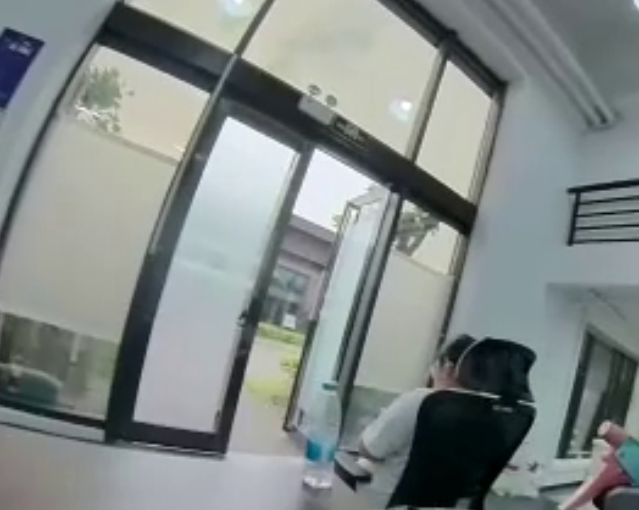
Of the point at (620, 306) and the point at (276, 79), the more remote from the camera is the point at (620, 306).
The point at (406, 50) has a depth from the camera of 3.4m.
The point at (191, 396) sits 2.4m from the camera.
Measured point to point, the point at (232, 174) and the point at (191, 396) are 1.5m apart.
